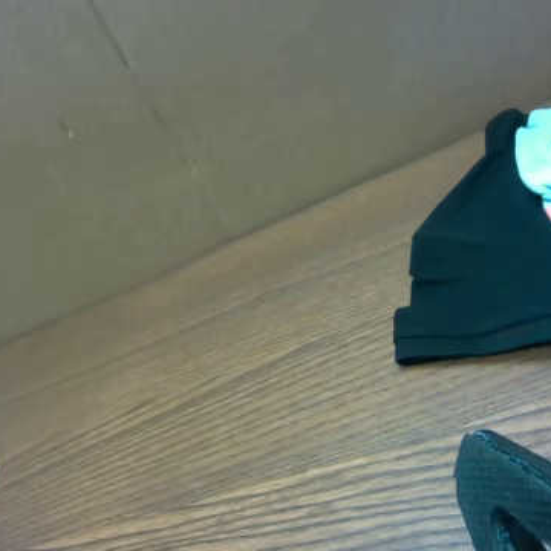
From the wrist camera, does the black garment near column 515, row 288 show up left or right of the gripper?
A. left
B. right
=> B.
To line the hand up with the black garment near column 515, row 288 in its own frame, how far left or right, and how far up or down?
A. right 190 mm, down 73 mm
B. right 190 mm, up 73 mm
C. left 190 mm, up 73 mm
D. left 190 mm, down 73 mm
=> A.
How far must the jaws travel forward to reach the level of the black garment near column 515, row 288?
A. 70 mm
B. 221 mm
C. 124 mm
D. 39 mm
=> B.
